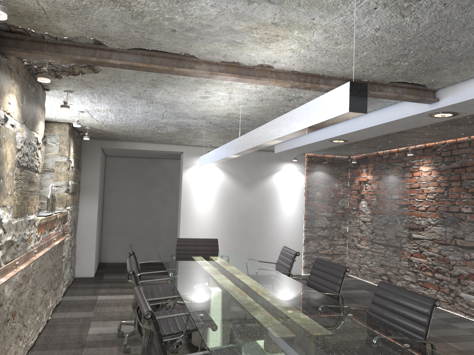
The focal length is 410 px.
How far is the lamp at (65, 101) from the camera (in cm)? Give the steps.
Opposite edges: (68, 90), (64, 109)
True size ≈ 16.6 cm
Size in the image = √((68 − 64)² + (109 − 90)²) = 19 px
Depth = focal length × true size / size in the image = 410 × 16.6 / 19 = 358.2 cm
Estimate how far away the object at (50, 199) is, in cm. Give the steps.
Opposite edges: (52, 184), (50, 211)
True size ≈ 29.6 cm
Size in the image = √((52 − 50)² + (211 − 184)²) = 27 px
Depth = focal length × true size / size in the image = 410 × 29.6 / 27 = 449.5 cm
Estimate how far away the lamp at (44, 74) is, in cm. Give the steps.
Opposite edges: (46, 61), (50, 81)
True size ≈ 12.9 cm
Size in the image = √((50 − 46)² + (81 − 61)²) = 20 px
Depth = focal length × true size / size in the image = 410 × 12.9 / 20 = 264.4 cm
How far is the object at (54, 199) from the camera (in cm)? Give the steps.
Opposite edges: (54, 185), (54, 211)
True size ≈ 28.9 cm
Size in the image = 211 − 185 = 26 px
Depth = focal length × true size / size in the image = 410 × 28.9 / 26 = 455.7 cm
